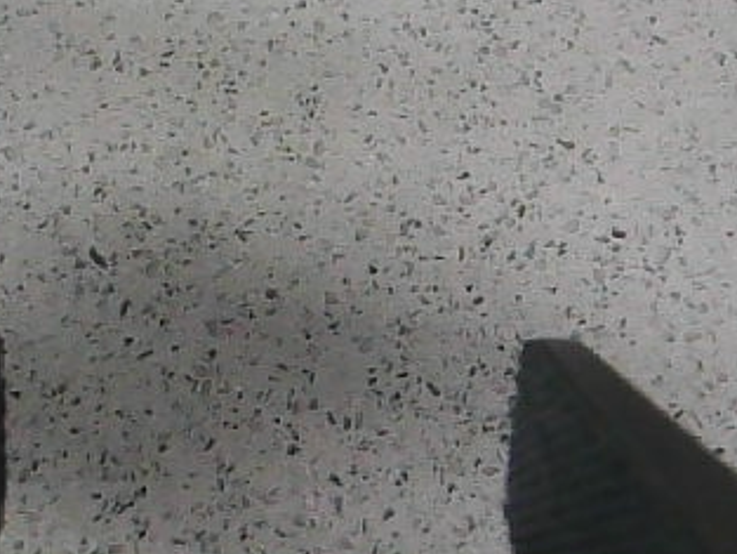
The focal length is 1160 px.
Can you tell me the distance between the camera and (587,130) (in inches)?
11.07

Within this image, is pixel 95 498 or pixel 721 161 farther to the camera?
pixel 721 161

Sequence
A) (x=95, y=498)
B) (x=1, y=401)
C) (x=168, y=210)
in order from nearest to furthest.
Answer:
(x=1, y=401) < (x=95, y=498) < (x=168, y=210)

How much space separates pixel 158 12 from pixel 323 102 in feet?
0.157

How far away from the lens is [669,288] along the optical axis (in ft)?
0.886

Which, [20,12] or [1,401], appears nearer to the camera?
[1,401]

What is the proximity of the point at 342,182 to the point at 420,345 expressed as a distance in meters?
0.042

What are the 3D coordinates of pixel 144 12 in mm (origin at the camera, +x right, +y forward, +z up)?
(-55, 280, 65)

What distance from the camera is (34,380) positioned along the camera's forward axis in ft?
0.814

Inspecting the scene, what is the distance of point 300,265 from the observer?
0.263 m

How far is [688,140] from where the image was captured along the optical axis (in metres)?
0.283

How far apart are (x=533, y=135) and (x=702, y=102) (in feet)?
0.141

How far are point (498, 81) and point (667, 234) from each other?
53 mm

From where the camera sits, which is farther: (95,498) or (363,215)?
(363,215)

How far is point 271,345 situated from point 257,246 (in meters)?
0.023

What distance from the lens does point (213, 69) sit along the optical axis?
0.908 feet

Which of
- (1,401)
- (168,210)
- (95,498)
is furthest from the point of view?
(168,210)

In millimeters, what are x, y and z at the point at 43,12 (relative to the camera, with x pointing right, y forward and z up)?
(-81, 277, 65)

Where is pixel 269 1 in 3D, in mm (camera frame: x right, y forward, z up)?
(-24, 285, 69)

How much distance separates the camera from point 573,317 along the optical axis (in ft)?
0.871

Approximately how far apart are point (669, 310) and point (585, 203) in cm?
3.0

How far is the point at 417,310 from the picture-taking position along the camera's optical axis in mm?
262

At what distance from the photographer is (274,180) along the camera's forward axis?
0.882 ft
